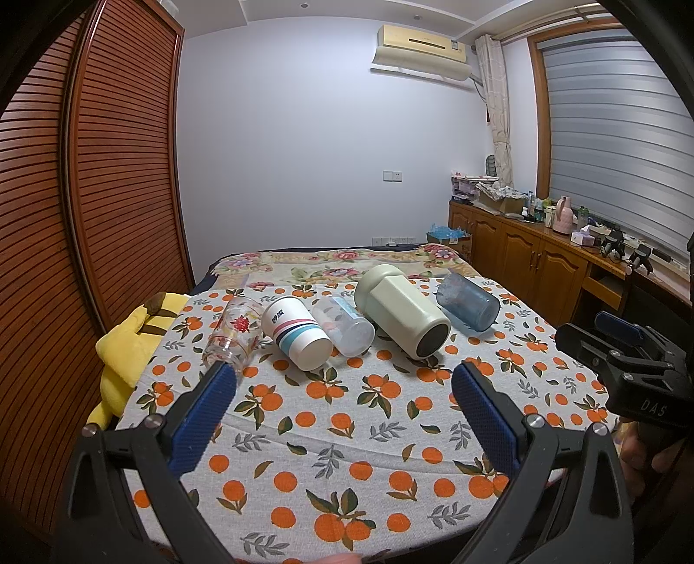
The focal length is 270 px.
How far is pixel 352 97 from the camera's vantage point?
5.999ft

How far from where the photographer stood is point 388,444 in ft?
0.744

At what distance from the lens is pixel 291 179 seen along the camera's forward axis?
6.805 ft

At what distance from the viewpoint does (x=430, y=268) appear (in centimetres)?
136.9

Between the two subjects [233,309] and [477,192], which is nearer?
[233,309]

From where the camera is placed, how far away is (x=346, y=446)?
22.4cm

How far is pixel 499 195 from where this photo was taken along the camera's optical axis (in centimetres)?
161.2

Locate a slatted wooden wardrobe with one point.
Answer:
(87, 195)

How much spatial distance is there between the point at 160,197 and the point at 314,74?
5.480 feet

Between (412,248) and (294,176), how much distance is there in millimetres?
1174

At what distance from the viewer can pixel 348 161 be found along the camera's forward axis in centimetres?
208.1

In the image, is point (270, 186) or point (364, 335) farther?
point (270, 186)

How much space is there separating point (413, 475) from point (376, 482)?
35 mm

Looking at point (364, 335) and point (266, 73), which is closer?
point (364, 335)

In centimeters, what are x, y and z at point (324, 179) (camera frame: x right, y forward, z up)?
(-17.6, 212.3, 91.8)

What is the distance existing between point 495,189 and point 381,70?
4.659ft

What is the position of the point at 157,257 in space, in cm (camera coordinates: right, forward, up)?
(-80.5, 92.8, 13.2)

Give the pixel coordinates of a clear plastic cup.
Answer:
(343, 326)

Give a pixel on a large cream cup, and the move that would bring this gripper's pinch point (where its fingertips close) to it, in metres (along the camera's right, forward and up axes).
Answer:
[401, 317], offset (0.071, 0.200, -0.002)

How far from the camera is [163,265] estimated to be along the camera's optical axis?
0.981 m

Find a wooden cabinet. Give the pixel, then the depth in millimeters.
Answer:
(542, 260), 1294 millimeters

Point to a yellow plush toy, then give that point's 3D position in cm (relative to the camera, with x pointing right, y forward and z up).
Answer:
(130,343), at (-46.6, 43.0, -11.9)

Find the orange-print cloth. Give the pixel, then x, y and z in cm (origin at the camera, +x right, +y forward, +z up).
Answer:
(347, 417), at (0.2, 25.8, -13.6)
